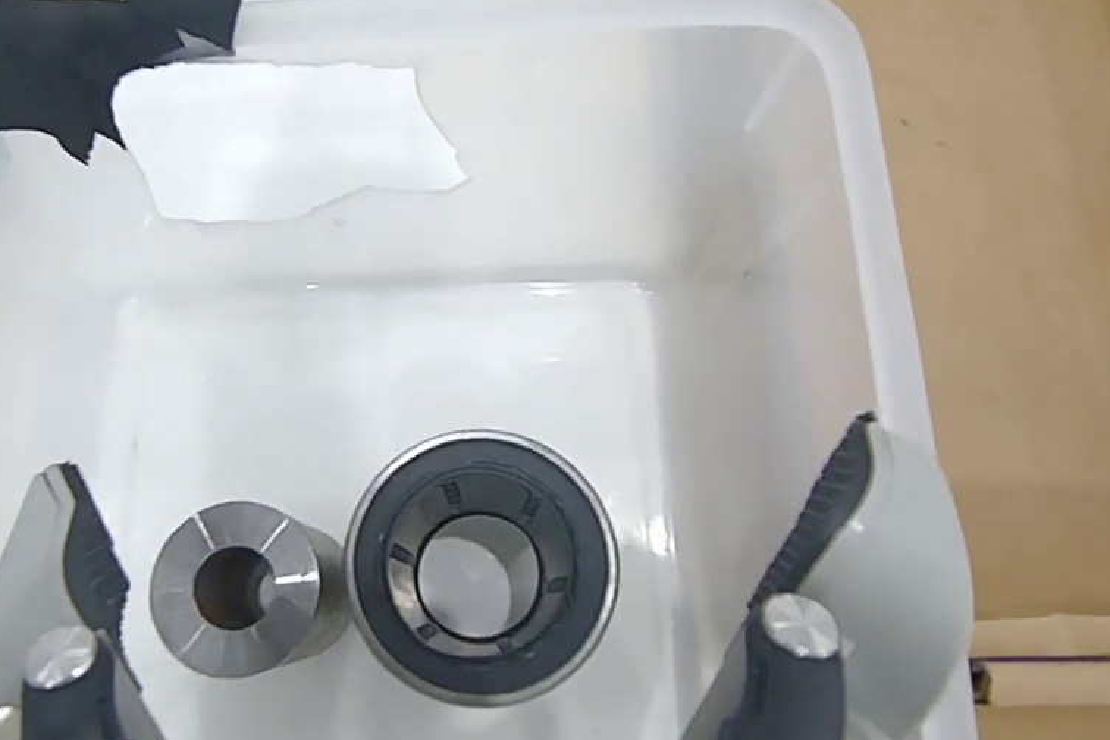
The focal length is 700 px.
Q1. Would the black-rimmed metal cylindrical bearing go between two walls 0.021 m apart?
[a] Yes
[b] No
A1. b

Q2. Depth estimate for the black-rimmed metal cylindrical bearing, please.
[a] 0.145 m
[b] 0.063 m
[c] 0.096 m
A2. a

